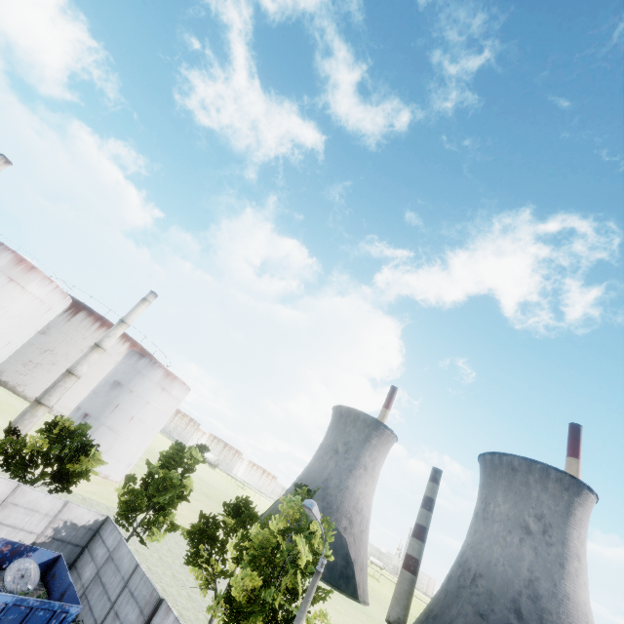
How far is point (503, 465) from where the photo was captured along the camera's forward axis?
249ft

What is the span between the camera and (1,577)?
14.3m

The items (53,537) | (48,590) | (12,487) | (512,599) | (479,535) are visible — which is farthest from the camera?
(479,535)

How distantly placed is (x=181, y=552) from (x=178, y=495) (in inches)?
775

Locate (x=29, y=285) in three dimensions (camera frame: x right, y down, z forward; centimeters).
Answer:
(-3582, -340, 3959)

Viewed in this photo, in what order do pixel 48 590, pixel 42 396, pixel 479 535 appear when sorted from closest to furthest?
pixel 48 590 → pixel 42 396 → pixel 479 535

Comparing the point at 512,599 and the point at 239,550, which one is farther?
the point at 512,599

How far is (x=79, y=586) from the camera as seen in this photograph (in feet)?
59.0

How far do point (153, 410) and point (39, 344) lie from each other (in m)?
42.4

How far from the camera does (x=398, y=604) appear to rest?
248 ft

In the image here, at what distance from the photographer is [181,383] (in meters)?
54.8

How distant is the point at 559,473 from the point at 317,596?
81.9 m

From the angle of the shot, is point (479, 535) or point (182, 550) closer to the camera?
point (182, 550)

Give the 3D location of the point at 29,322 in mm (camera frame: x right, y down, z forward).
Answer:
(-37120, 1346, 41031)

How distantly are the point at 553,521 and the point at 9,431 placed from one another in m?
91.7

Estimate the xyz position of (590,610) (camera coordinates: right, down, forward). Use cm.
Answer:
(5314, 5705, 5956)

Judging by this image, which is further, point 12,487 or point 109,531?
point 109,531

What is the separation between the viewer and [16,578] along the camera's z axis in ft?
46.2

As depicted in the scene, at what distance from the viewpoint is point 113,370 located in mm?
52156

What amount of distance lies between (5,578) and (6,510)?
4617mm

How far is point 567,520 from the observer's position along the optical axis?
66.1 meters

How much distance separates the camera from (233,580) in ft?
43.5

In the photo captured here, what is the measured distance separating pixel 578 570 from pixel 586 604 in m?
5.15
